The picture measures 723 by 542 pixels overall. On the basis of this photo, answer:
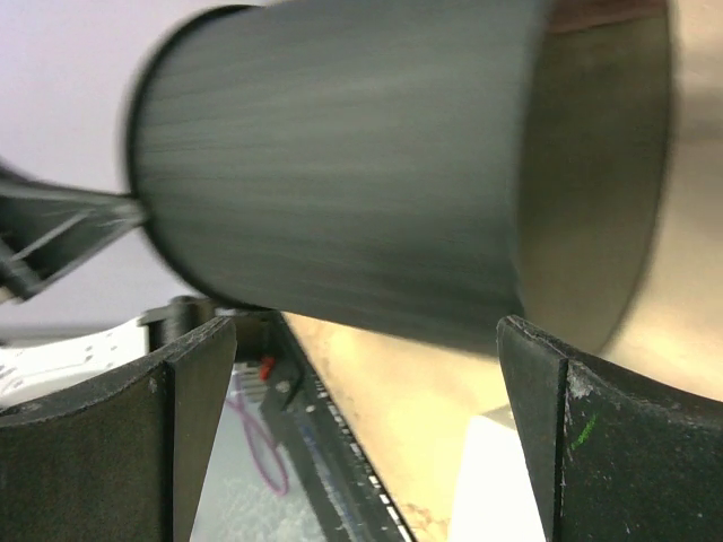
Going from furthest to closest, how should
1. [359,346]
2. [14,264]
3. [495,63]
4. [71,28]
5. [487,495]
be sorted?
[71,28]
[359,346]
[14,264]
[487,495]
[495,63]

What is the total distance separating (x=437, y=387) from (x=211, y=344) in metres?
0.282

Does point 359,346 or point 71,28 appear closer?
point 359,346

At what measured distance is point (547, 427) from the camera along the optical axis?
0.109 meters

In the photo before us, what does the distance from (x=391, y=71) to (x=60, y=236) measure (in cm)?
24.3

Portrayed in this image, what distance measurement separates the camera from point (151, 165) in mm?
272

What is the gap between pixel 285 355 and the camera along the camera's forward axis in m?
0.555

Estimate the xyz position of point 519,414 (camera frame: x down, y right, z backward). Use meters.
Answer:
(0.040, 0.044, -0.129)

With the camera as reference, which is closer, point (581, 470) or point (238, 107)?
point (581, 470)

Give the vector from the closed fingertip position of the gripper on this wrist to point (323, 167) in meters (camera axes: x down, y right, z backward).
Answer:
(-0.063, -0.018, -0.042)

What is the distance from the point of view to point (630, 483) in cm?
7.4

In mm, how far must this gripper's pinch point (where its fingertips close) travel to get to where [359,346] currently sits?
315

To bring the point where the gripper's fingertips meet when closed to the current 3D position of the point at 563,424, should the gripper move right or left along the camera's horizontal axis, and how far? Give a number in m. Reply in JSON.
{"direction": "right", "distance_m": 0.045}

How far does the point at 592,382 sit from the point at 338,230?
0.133 m

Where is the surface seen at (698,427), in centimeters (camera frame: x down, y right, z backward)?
(2.0, 4.4, -5.9)

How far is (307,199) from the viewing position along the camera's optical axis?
202mm

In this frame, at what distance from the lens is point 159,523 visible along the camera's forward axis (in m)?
0.096

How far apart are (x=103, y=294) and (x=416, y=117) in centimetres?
76.4

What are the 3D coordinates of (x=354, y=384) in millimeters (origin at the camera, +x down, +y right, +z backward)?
(112, -16, -464)

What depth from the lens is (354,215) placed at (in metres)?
0.190

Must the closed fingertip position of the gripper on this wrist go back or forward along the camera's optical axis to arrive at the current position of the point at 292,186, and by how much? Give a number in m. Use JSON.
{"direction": "forward", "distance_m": 0.056}

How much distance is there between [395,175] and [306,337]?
391 mm

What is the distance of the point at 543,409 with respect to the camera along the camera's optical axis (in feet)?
0.365

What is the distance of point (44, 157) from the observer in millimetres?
588

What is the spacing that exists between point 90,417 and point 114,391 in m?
0.012

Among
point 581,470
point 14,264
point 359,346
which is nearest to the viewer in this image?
point 581,470

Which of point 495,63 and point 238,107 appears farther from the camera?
point 238,107
